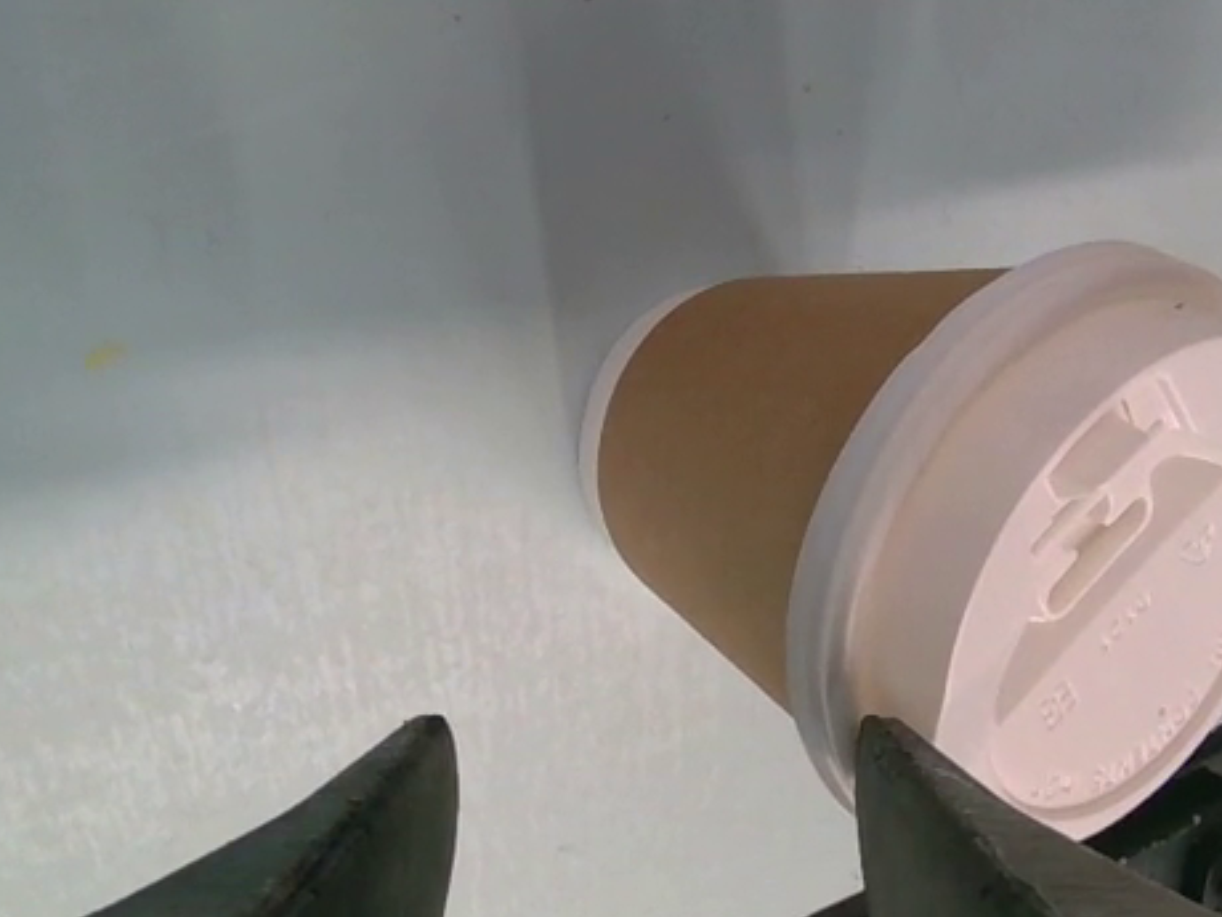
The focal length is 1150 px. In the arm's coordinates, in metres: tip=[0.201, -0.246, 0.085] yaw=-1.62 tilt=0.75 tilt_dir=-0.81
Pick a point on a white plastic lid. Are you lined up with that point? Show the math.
White plastic lid: pixel (1061, 511)
Spot straight below the gripper: (423, 575)
Error right in the picture ≈ 0.041 m
Error up in the picture ≈ 0.032 m
Picture right, in the arm's axes = (cos(yaw), sin(yaw)) = (cos(-1.62), sin(-1.62)) = (-0.049, -0.999)
Picture up, in the arm's axes = (-sin(yaw), cos(yaw)) = (0.999, -0.049)
Move = error right * picture right + error up * picture up = 0.041 * (-0.049, -0.999) + 0.032 * (0.999, -0.049) = (0.030, -0.043) m
Goal = tip + move = (0.201, -0.246) + (0.030, -0.043) = (0.231, -0.289) m
Length of the move = sqrt(0.030^2 + (-0.043)^2) = 0.052 m
Lined up (within 0.02 m)? 0.052 >= 0.02, so no
